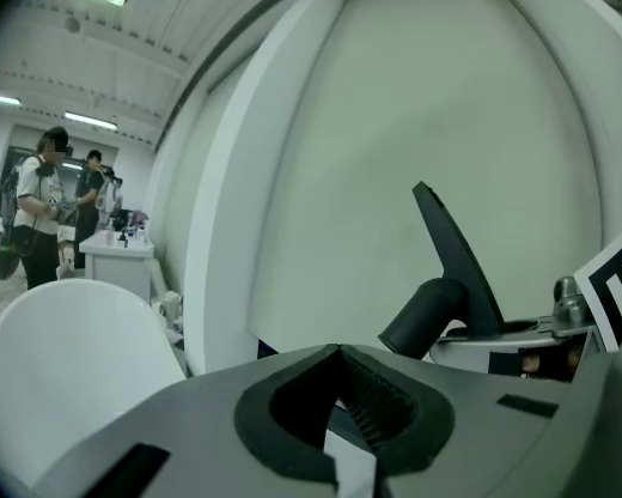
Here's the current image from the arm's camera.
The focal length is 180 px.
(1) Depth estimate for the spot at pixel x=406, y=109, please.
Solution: 32.7 cm
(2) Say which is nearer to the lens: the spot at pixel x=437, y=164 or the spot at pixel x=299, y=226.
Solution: The spot at pixel x=437, y=164
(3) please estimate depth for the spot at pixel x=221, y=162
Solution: 45.5 cm
